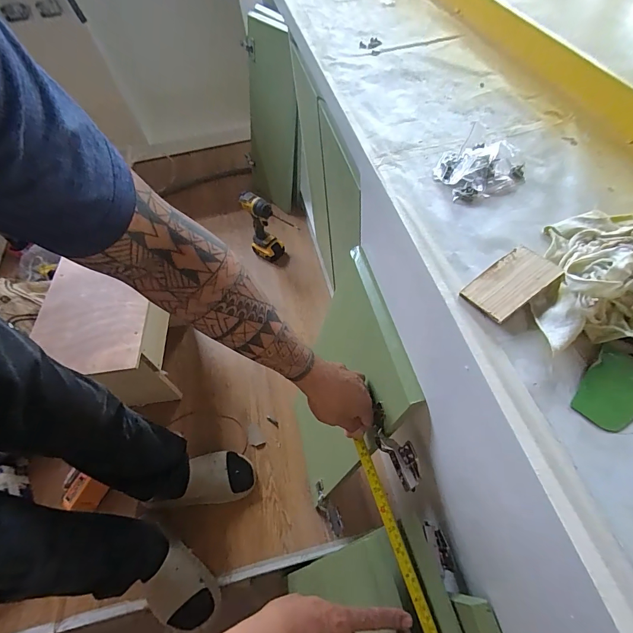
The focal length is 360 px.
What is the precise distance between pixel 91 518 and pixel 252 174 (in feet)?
4.973

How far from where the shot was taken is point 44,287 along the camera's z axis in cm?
129.9

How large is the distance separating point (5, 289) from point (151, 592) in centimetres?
96.8

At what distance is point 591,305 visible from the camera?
0.270 m

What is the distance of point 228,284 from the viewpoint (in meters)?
0.368

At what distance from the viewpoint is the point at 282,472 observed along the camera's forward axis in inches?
38.02

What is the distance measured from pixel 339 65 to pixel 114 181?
0.512 metres

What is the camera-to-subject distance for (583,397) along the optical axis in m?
0.257

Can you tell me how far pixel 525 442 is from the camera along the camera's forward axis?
9.78 inches

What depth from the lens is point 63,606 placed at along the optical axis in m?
0.824

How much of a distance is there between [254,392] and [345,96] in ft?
2.725

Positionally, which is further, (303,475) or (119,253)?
(303,475)

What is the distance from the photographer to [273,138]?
1608 mm

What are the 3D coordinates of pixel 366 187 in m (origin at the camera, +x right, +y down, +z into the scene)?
(0.073, -0.182, 0.522)

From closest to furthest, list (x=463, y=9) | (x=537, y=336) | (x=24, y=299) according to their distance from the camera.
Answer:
1. (x=537, y=336)
2. (x=463, y=9)
3. (x=24, y=299)

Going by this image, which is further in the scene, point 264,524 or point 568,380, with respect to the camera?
point 264,524

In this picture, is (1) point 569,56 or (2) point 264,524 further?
(2) point 264,524

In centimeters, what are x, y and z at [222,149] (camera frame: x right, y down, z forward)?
(-46.8, -83.4, 188.2)

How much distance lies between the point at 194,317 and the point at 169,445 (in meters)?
0.564

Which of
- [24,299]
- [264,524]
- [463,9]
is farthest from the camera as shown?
[24,299]

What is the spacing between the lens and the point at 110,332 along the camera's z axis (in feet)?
2.964

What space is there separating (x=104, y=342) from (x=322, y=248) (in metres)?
0.776

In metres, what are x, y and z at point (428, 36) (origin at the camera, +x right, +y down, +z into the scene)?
(0.200, -0.494, 0.661)
